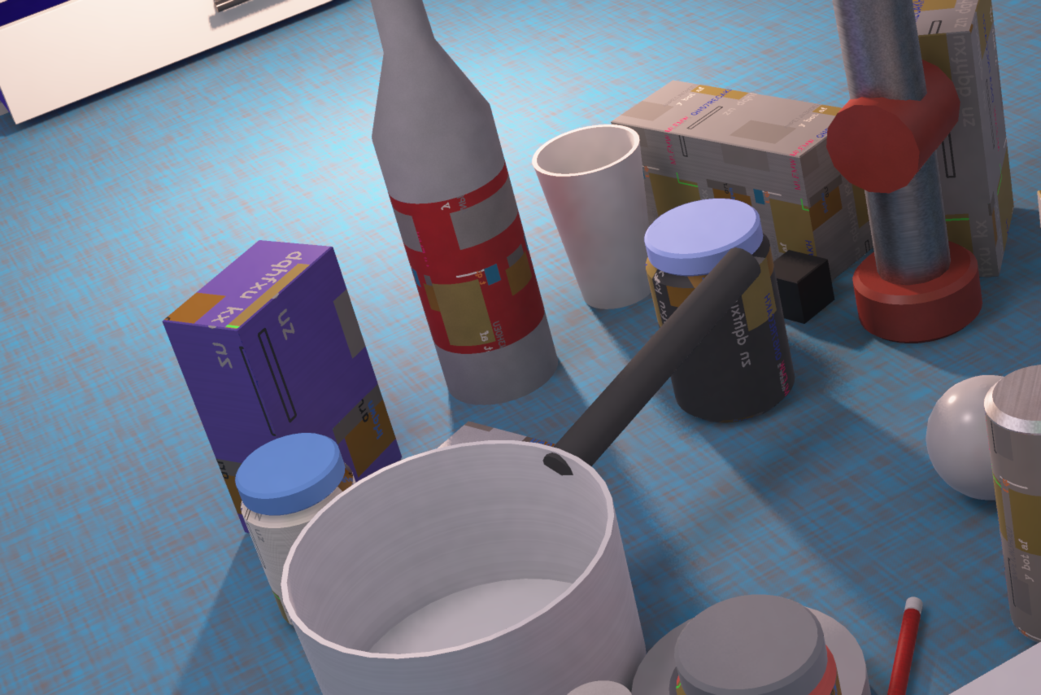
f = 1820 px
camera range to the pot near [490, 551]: 100.4 cm
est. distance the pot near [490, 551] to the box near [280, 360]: 16.6 cm
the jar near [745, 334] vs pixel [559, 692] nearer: Pixel [559, 692]
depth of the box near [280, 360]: 104.5 cm
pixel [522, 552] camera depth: 100.0 cm
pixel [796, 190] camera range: 117.4 cm
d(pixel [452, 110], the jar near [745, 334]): 22.0 cm
